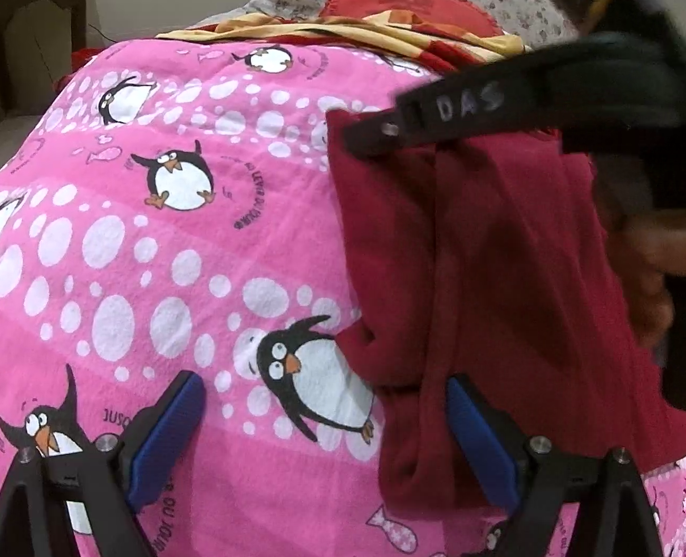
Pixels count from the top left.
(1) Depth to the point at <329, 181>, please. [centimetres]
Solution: approximately 17 cm
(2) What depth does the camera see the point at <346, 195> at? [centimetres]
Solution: approximately 15 cm
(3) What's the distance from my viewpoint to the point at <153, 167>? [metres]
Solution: approximately 0.14 m
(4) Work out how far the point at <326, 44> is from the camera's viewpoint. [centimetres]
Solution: approximately 22 cm
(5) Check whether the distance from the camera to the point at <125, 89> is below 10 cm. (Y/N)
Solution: N
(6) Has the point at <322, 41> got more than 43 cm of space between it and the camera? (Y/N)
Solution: N
